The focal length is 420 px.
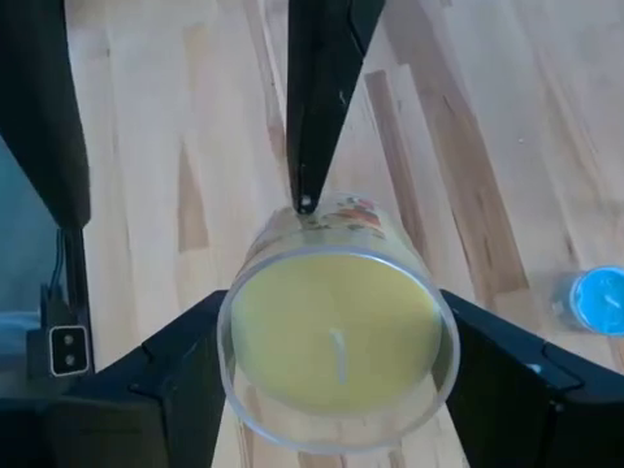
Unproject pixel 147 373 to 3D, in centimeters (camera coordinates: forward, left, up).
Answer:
(6.3, 2.5, -2.1)

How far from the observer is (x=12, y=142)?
0.259ft

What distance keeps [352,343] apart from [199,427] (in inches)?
1.39

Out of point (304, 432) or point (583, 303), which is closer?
point (304, 432)

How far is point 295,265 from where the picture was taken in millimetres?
84

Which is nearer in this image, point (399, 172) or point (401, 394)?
point (401, 394)

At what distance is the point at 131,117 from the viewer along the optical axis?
1.469ft

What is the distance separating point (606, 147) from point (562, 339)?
17.1 cm

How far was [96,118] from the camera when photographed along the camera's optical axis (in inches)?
17.87

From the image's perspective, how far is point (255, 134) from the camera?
42.2 cm

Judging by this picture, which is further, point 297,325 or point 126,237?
point 126,237

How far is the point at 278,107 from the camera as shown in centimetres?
42.4

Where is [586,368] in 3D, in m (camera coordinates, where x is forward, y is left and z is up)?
(0.067, -0.043, -0.021)

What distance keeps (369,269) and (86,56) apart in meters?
0.519

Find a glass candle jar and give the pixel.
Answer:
[338,330]

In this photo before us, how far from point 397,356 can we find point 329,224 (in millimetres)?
32

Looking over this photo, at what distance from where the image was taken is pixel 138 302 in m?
0.405

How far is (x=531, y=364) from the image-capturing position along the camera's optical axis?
2.67 inches
